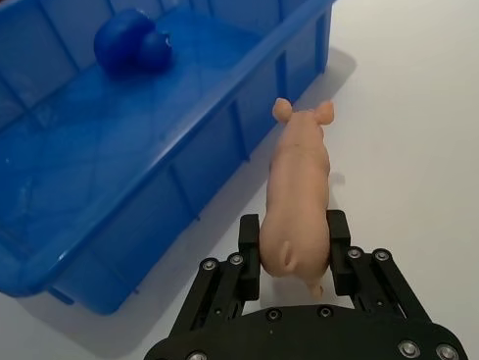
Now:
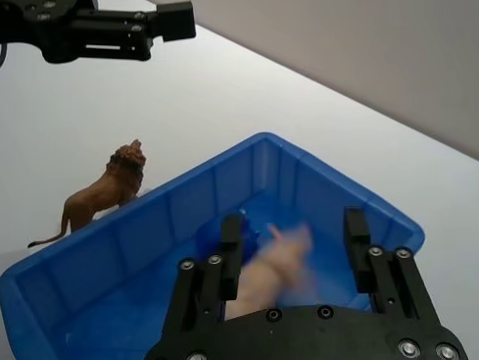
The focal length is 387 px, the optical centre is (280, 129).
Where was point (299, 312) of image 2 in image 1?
on the gripper
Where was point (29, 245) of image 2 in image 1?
out of view
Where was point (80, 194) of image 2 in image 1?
out of view
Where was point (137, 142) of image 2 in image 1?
out of view
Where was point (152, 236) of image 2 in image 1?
[38, 57]
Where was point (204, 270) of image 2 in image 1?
on the gripper
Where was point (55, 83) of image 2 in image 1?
out of view
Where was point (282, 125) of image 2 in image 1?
out of view
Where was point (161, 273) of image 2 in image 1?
[64, 99]
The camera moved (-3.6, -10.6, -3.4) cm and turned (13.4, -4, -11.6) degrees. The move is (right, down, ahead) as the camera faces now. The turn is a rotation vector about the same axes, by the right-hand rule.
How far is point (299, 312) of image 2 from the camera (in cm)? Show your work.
In image 1: it moves with the camera, so can't triangulate
Depth ≈ 11.1 cm
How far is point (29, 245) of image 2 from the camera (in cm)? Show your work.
In image 1: out of view, so can't triangulate
Depth ≈ 34.8 cm
